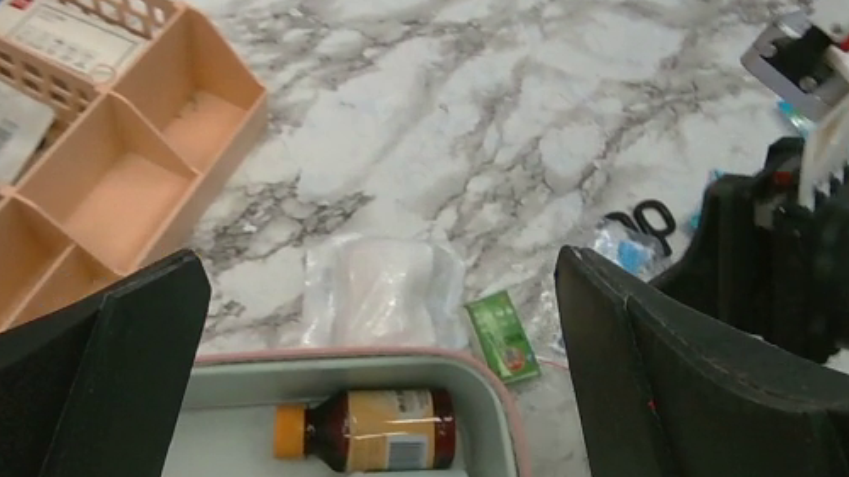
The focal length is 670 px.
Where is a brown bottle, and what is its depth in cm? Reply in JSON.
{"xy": [362, 430], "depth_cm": 35.7}
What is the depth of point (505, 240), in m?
0.490
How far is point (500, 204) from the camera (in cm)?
50.5
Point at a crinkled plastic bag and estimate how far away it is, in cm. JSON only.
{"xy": [377, 291], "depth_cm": 42.4}
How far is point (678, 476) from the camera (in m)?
0.085
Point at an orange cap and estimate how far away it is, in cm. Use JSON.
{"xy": [291, 418], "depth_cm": 36.1}
